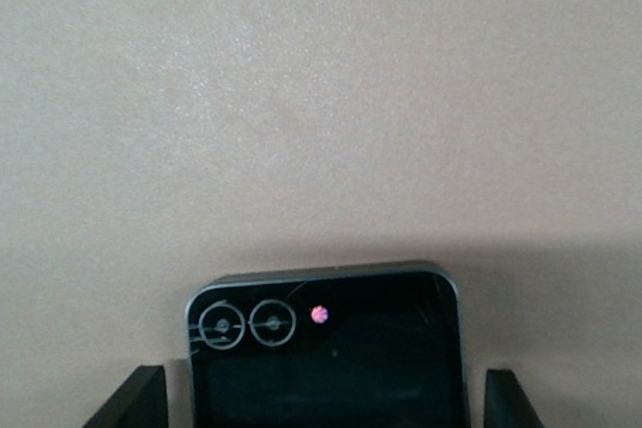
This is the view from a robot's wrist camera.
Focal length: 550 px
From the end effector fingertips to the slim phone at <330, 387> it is 0.02 metres.
